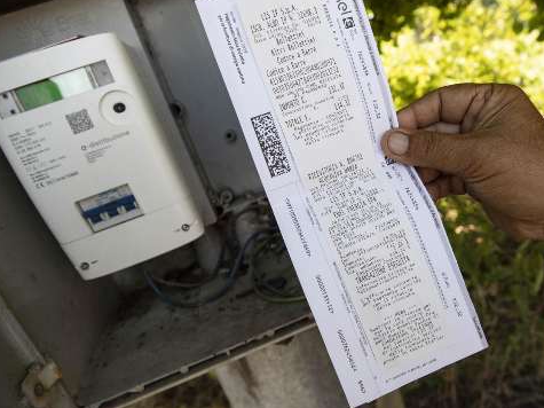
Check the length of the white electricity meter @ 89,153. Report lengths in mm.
180 millimetres.
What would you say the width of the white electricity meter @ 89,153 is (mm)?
111 millimetres.
